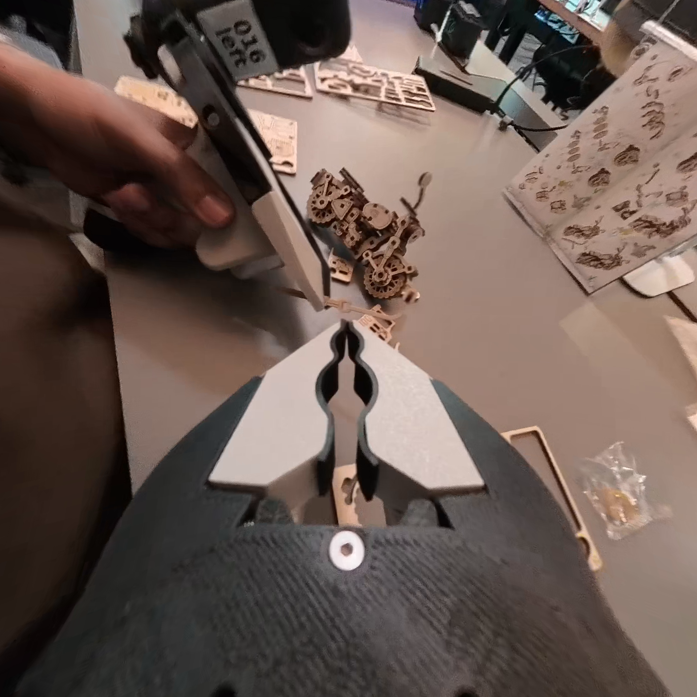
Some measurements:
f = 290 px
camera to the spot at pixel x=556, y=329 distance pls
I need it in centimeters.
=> 28.6
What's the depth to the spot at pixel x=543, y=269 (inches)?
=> 12.9
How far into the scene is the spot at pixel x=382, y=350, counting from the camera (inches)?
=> 4.3
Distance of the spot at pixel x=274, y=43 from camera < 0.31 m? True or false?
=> True.
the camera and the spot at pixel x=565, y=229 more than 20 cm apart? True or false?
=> True.
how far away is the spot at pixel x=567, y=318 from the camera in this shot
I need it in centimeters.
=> 29.8
